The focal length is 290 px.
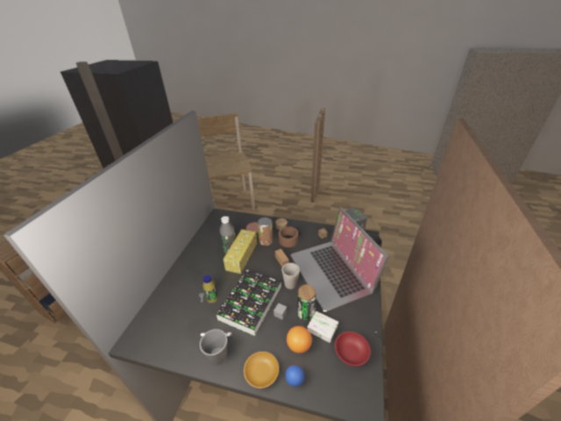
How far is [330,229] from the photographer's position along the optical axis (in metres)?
1.436

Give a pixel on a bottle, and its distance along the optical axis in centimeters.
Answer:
(209,288), 105.9 centimeters

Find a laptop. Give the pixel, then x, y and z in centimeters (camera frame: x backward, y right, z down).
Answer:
[342, 265], at (-122.9, 26.5, 23.5)

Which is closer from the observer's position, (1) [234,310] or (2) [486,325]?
(2) [486,325]

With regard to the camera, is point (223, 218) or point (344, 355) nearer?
point (344, 355)

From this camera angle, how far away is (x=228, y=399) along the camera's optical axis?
60.39 inches

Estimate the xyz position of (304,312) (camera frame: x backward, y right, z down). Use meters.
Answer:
(-1.007, 0.085, 0.359)

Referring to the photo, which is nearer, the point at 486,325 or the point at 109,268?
the point at 486,325

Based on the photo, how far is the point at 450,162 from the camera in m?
1.063

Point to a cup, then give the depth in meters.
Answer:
(214, 346), 0.950 meters

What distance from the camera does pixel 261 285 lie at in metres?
1.124

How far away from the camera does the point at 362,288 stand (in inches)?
44.39

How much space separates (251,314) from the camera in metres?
1.023

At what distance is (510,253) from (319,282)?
0.667 metres

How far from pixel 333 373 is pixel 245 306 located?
0.366m

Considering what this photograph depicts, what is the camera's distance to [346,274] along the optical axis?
1185 mm

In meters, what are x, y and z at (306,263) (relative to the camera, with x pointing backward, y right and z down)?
(-1.241, 0.112, 0.230)

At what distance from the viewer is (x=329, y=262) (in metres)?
1.241

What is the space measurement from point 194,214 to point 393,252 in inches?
67.01

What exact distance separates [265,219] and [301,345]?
0.577 m
